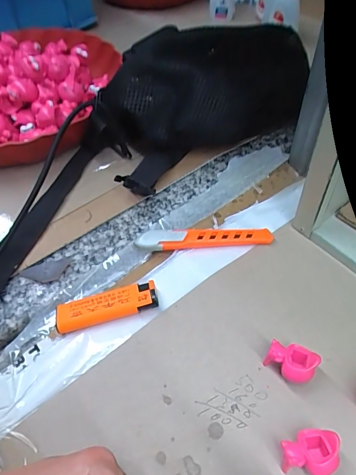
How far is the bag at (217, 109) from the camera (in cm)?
39.1
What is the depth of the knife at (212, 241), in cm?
33.9
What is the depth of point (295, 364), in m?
0.254
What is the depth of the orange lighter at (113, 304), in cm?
30.0
